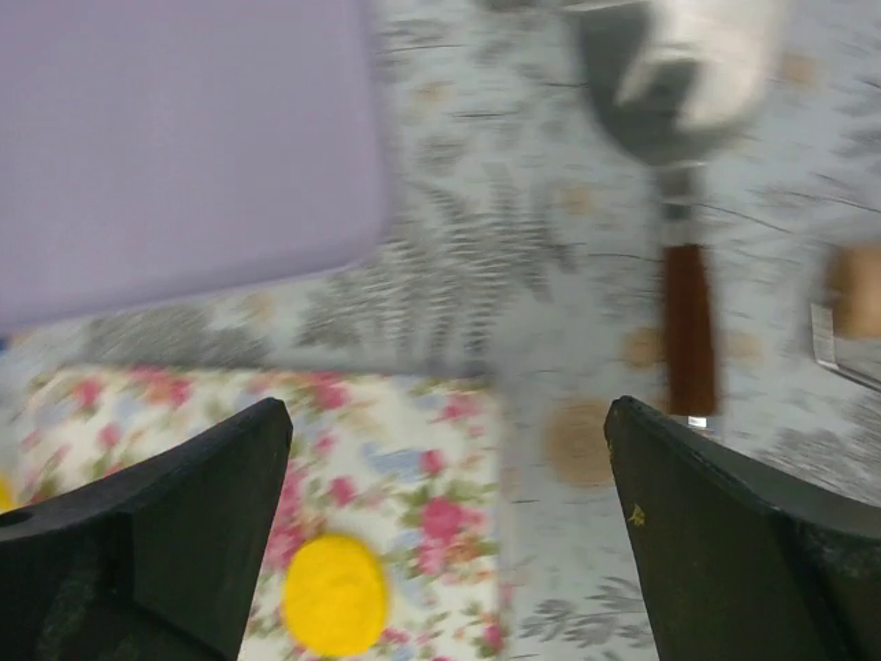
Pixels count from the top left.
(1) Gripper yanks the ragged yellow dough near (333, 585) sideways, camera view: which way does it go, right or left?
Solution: right
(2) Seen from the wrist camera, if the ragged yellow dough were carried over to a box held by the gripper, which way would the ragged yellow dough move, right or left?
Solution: right
